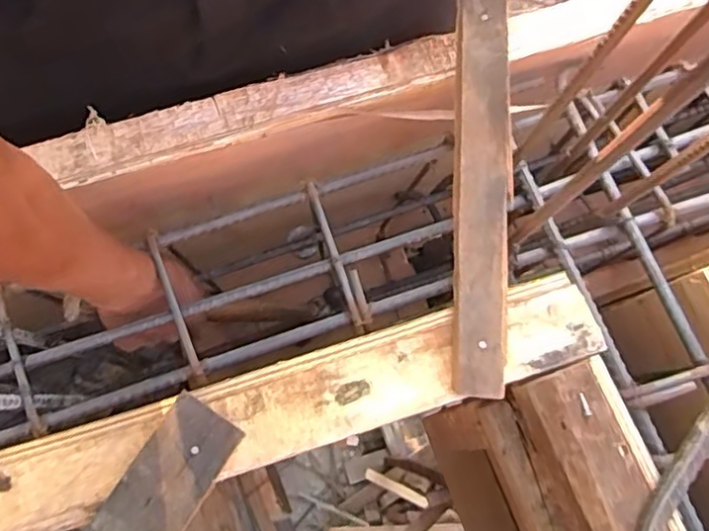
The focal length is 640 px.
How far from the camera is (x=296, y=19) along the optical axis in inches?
19.53

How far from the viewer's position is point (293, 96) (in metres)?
0.549

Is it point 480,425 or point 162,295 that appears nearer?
point 162,295

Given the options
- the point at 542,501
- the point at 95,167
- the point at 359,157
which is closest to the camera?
the point at 95,167

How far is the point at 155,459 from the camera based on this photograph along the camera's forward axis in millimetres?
467

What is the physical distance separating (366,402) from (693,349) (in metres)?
0.270

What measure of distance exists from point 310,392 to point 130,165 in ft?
0.793

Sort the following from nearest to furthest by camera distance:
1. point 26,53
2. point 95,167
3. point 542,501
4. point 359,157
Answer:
point 26,53 → point 95,167 → point 542,501 → point 359,157

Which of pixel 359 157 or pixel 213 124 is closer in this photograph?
pixel 213 124

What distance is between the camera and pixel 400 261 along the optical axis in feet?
3.022

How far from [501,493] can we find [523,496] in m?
0.363

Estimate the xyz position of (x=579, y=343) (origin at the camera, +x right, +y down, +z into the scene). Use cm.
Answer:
(17.3, 5.7, 51.9)

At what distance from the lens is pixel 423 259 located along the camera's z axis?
945 millimetres

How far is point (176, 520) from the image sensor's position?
457mm

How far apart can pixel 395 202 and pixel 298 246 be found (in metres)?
0.177

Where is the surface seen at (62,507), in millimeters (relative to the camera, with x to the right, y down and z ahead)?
(-211, 172, 472)

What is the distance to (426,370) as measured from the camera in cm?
51.2

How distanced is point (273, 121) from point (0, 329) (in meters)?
0.284

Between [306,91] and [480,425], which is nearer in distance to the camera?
[306,91]

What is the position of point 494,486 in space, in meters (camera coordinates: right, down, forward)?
(0.187, 0.293, 0.927)

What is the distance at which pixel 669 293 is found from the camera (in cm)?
55.3

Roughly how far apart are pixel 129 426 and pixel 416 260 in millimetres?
537

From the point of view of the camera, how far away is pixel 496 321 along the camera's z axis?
1.622 ft
